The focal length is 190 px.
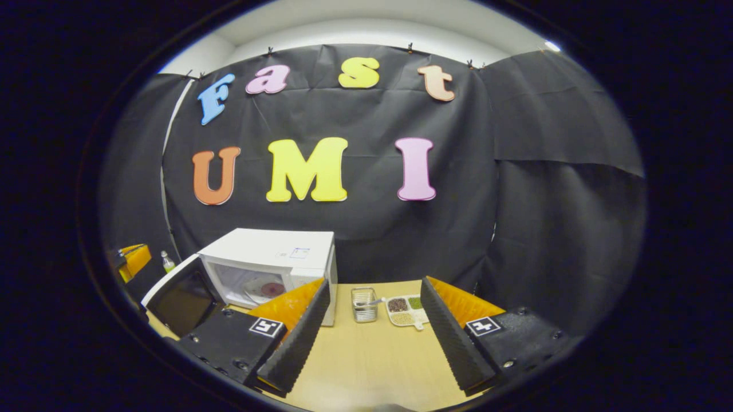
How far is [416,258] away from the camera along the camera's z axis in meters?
0.832

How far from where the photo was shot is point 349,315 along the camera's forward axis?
1.668ft

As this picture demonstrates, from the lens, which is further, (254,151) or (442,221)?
(442,221)

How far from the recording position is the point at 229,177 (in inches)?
23.95

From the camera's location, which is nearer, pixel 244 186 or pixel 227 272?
pixel 227 272

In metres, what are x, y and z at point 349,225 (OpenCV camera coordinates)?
(-0.079, 0.070, 0.772)

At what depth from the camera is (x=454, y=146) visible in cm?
74.9

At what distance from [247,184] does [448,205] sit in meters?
0.900

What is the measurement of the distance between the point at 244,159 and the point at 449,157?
2.989ft

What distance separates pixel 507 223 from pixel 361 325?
2.757 feet

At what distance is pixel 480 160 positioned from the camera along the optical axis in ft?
2.522

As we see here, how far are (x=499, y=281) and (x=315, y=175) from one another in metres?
1.102

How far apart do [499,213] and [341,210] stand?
0.801 metres

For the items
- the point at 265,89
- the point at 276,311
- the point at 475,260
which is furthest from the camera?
the point at 475,260

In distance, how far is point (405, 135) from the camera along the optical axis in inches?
28.73

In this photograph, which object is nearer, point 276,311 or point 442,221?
point 276,311

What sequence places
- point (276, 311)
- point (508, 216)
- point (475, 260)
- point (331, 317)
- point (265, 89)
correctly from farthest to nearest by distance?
point (475, 260), point (508, 216), point (265, 89), point (331, 317), point (276, 311)

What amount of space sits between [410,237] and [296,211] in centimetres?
51.5

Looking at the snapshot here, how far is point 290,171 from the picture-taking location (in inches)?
27.86

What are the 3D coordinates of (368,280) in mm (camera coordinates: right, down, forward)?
(1, 383, 828)

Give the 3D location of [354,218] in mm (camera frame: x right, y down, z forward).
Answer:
(-59, 40, 769)

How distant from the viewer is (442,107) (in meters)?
0.707

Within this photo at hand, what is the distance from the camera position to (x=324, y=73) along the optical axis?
2.041 ft
